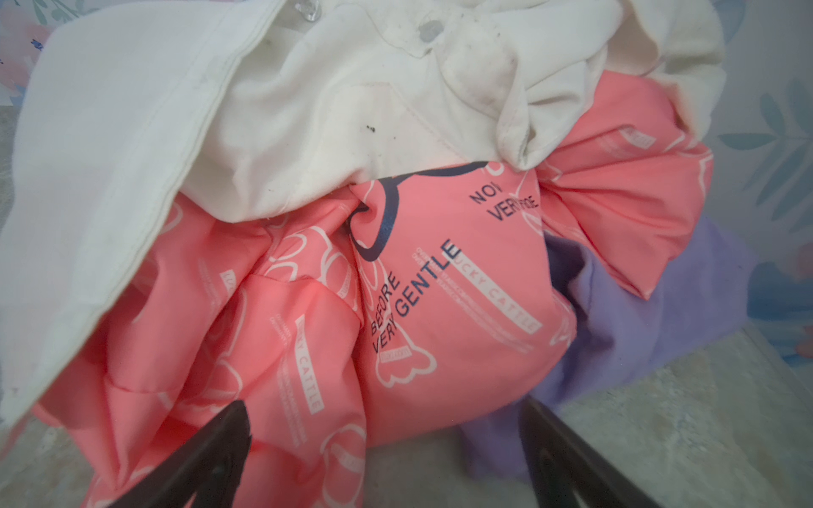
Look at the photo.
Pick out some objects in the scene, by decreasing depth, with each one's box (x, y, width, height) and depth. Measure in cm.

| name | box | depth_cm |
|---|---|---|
| purple cloth | [461, 217, 296, 262] | 18.1 |
| pink printed garment | [536, 72, 177, 227] | 15.7 |
| white garment | [0, 0, 724, 433] | 13.2 |
| pink printed garment | [38, 189, 328, 318] | 13.0 |
| pink printed garment | [349, 162, 226, 283] | 10.6 |

